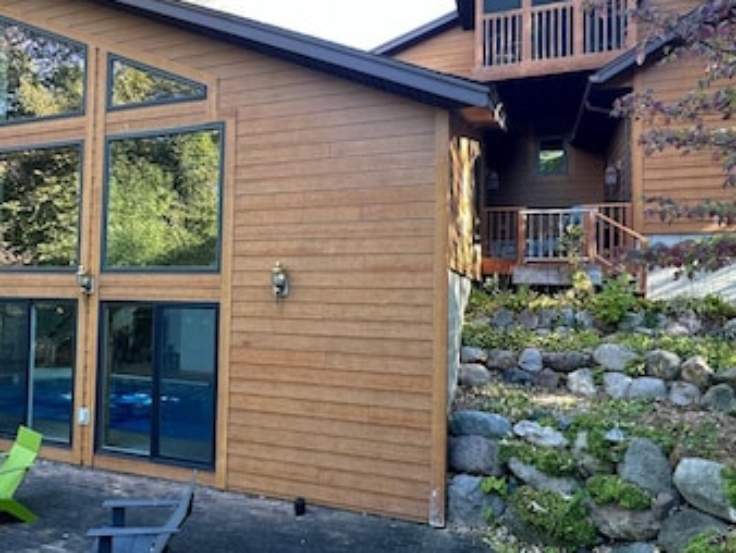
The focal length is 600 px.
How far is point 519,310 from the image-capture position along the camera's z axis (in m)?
8.94

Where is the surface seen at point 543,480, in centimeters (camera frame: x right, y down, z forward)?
(156, 186, 567)

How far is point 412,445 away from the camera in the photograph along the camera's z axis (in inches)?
240

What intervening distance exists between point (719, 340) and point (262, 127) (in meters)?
5.99

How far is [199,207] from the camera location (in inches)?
277

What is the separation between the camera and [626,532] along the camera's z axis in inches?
201

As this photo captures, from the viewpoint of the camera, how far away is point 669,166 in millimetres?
10649

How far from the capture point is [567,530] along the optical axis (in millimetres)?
5297

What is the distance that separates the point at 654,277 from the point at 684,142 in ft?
17.8

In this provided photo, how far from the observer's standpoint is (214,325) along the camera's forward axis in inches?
271

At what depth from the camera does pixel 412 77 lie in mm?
5964

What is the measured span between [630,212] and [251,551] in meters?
8.71

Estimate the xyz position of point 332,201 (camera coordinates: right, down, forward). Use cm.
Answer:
(-43, -82, 648)

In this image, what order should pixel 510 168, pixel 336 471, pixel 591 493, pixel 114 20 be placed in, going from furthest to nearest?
pixel 510 168
pixel 114 20
pixel 336 471
pixel 591 493

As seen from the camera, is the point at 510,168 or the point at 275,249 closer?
the point at 275,249

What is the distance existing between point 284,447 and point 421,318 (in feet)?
6.87

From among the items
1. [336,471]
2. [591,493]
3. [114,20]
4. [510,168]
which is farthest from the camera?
[510,168]

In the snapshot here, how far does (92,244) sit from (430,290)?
14.5 feet

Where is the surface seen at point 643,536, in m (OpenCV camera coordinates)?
(2.15, 2.08, 5.05)

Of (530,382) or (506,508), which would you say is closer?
(506,508)

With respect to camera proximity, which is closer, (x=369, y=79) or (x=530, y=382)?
(x=369, y=79)

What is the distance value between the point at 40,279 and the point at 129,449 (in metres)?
2.63

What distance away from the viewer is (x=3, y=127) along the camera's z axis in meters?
7.98
